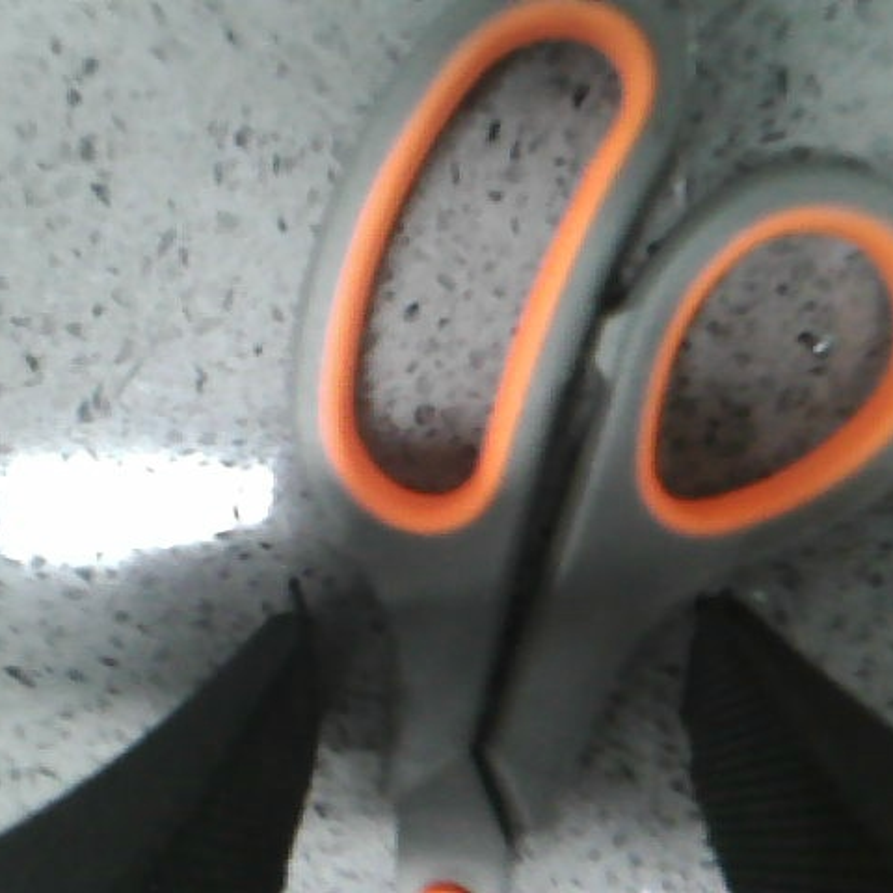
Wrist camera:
How do I reposition the tool tip sideways and up or down so it's aimed at the scissors at [493, 717]?
Left: 0.2 cm; down: 0.5 cm.
Where along the depth axis is the scissors at [493, 717], counting from the camera?
A) 11.8 cm B) 20.1 cm
A)
